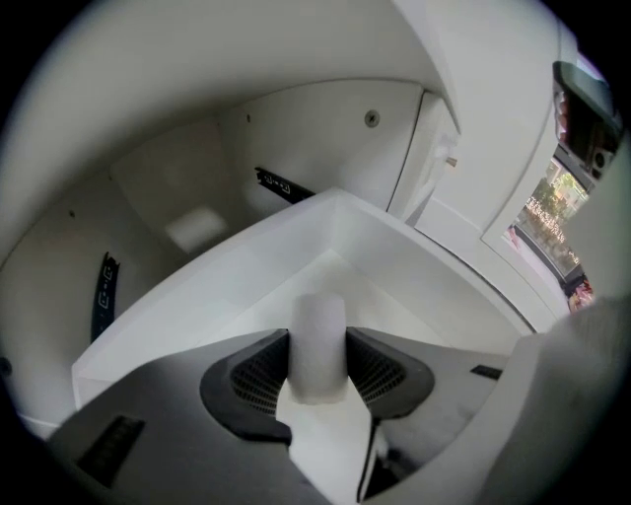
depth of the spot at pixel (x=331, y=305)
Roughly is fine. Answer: Close to 11 cm.
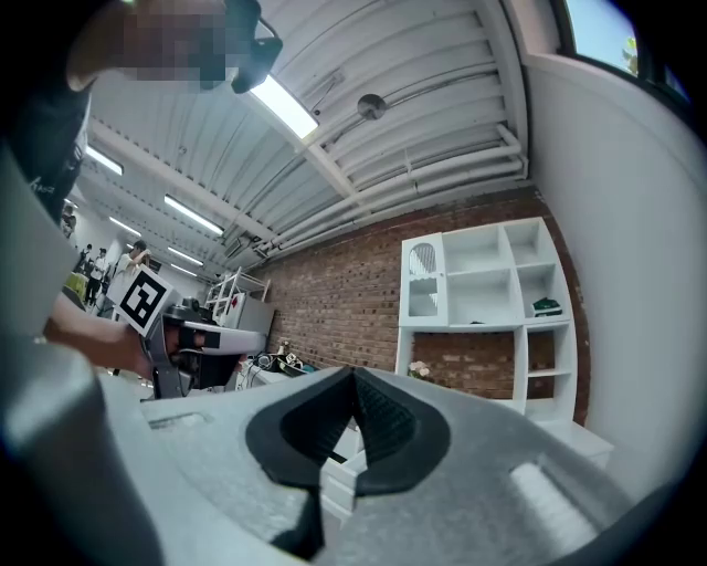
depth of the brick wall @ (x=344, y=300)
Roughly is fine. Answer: Close to 185 cm.
